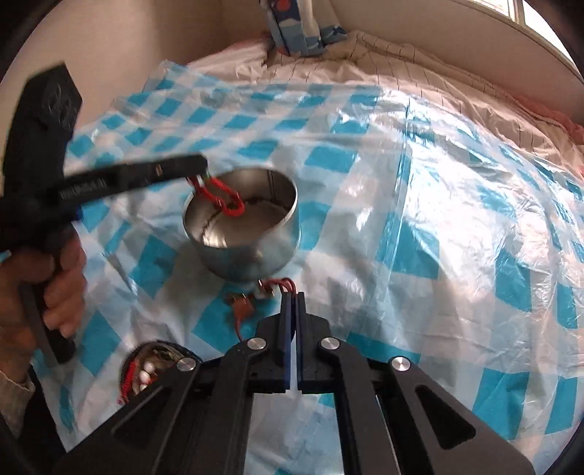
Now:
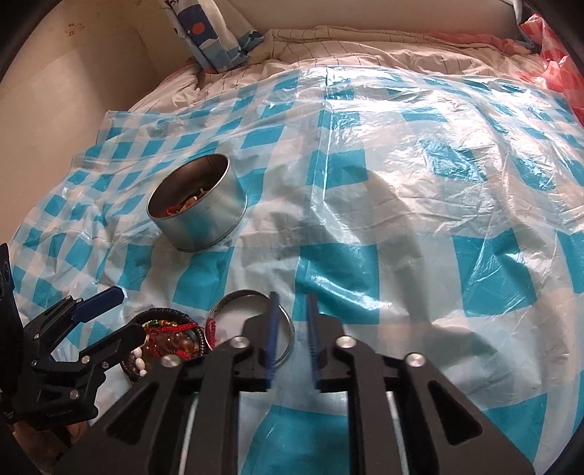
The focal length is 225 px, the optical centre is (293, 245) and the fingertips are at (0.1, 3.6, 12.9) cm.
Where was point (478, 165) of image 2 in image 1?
[530, 291]
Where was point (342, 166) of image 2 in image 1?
[416, 248]
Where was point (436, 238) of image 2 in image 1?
[472, 370]
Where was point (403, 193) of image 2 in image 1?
[464, 313]
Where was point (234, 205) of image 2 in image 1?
[286, 242]
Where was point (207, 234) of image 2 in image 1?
[247, 266]
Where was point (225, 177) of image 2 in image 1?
[290, 214]
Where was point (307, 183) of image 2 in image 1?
[377, 258]
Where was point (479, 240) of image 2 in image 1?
[501, 374]
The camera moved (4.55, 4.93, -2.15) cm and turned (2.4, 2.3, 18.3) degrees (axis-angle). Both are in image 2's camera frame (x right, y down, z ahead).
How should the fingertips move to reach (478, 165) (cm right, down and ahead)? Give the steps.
Same point in image 1: (530, 291)
Lens distortion: too large to triangulate
Estimated depth ≈ 13.7 cm
Right of the camera ≈ 16.2 cm
Down from the camera ≈ -6.9 cm
Offset = (right, down, depth) − fingertips = (16.2, -6.9, 13.7) − (0.1, 3.6, 12.9) = (16.1, -10.5, 0.8) cm
Between the fingers? no
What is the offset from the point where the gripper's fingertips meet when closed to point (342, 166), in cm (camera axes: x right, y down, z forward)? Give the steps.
Same point in image 1: (416, 248)
Lens distortion: too large to triangulate
Estimated depth ≈ 19.1 cm
Right of the camera ≈ 4.4 cm
Down from the camera ≈ -7.1 cm
Offset = (right, down, depth) − fingertips = (4.4, -7.1, 19.1) − (0.1, 3.6, 12.9) = (4.3, -10.7, 6.2) cm
Between the fingers? no
